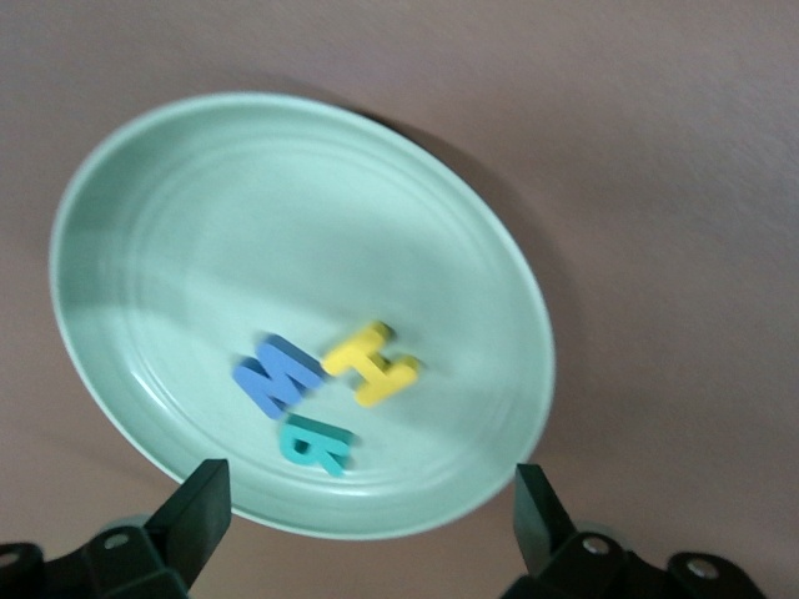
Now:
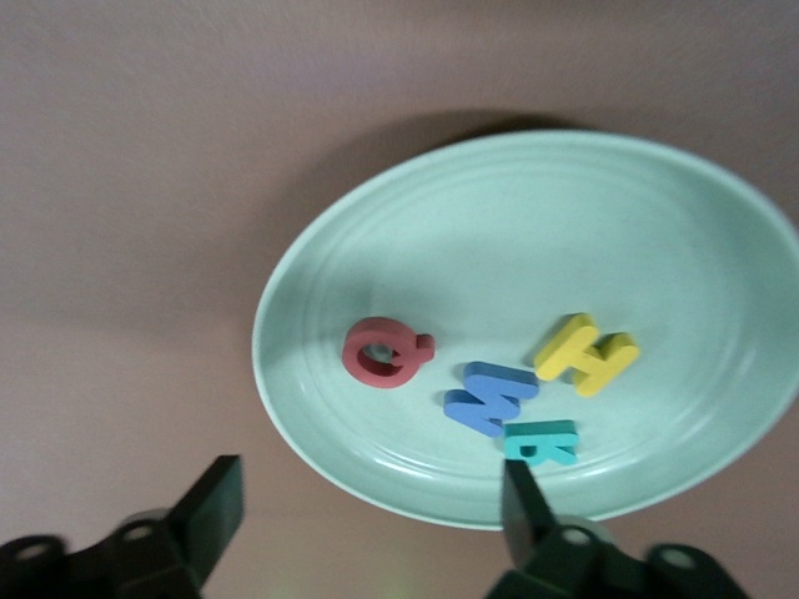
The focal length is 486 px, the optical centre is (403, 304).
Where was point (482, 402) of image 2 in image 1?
[269, 377]
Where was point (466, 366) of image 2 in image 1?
[266, 335]
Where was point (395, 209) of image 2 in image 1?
[240, 152]
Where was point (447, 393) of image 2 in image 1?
[242, 357]
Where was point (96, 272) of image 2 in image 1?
out of view
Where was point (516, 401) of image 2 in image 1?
[299, 386]
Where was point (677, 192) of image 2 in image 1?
[472, 232]
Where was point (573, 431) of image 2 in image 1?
[346, 440]
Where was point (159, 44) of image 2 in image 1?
out of view
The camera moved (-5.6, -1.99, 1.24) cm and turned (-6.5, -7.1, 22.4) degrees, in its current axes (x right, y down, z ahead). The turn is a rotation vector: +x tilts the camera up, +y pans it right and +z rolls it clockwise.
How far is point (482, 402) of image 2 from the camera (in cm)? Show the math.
Same point in image 1: (269, 377)
Lens distortion: small
With the camera's turn undone = (269, 377) rotated by (6.5, 7.1, -22.4) degrees = (358, 354)
Parallax in x = 358 - 482 = -124 px
Pixels from centre = 358 - 403 = -45 px
Depth = (focal length * move right - pixels from centre * move ahead) / parallax = (486 * (-5.6) - (-45) * 1.24) / (-124) = (-2721.6 - (-55.8)) / (-124) = -2665.8 / (-124) = 21.5 cm
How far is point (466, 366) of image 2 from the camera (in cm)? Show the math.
Same point in image 1: (266, 335)
Lens distortion: small
With the camera's turn undone = (266, 335) rotated by (6.5, 7.1, -22.4) degrees = (339, 318)
Parallax in x = 339 - 466 = -127 px
Pixels from centre = 339 - 403 = -64 px
Depth = (focal length * move right - pixels from centre * move ahead) / parallax = (486 * (-5.6) - (-64) * 1.24) / (-127) = (-2721.6 - (-79.36)) / (-127) = -2642.24 / (-127) = 20.8 cm
